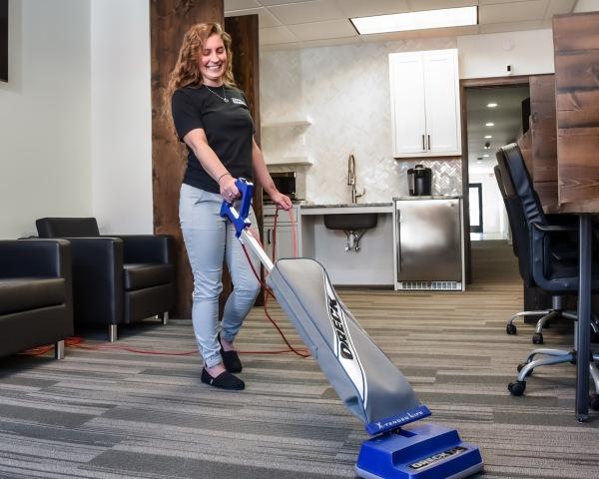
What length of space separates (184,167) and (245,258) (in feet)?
6.47

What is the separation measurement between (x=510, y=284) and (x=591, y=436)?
14.3 ft

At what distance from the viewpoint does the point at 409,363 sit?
8.66 feet

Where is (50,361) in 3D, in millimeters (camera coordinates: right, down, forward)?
(-1192, 585, 2832)

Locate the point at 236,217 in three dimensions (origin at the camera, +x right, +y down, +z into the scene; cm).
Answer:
(-20, -7, 185)

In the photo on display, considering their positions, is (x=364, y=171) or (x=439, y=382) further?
(x=364, y=171)

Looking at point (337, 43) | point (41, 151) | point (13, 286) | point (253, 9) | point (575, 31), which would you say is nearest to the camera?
point (575, 31)

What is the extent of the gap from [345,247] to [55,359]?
366 cm

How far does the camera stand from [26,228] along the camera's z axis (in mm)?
3850

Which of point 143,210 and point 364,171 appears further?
point 364,171

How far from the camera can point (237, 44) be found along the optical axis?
472 cm

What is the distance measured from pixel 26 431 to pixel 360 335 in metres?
1.10

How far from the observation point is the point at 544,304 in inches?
145

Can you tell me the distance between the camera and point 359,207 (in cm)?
557

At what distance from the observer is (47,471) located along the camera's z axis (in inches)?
59.7

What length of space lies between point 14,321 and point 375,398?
1.84 metres

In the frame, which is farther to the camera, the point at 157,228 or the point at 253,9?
the point at 253,9

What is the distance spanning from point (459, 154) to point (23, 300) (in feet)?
14.0

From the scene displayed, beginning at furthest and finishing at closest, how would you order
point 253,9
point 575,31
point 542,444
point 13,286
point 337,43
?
point 337,43, point 253,9, point 13,286, point 575,31, point 542,444

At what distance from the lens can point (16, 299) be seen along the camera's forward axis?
2543 millimetres

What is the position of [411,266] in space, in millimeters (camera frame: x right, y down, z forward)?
(1041, 255, 5484)

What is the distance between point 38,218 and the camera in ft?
13.1

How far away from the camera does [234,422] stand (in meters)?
1.88
